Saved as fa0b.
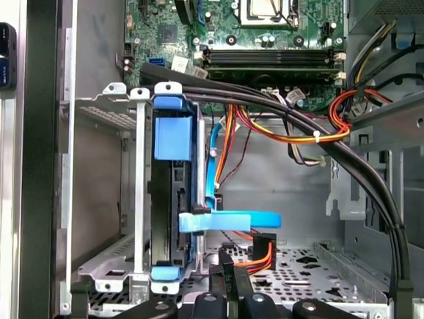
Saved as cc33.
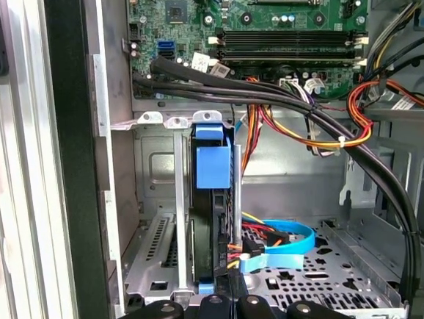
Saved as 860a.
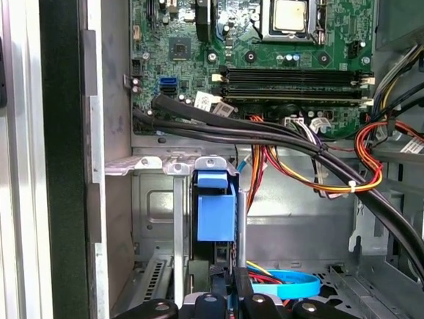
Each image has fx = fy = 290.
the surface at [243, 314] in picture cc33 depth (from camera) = 10.2 centimetres
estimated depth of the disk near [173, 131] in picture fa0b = 18.0 centimetres
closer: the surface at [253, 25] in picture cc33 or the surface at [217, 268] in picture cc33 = The surface at [217, 268] in picture cc33
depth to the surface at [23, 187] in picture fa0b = 16.4 centimetres
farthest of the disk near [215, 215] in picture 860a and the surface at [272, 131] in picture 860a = The surface at [272, 131] in picture 860a
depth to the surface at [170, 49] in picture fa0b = 32.5 centimetres
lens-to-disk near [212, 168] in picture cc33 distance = 17.8 centimetres
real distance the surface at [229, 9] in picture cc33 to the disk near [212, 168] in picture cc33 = 19.6 centimetres
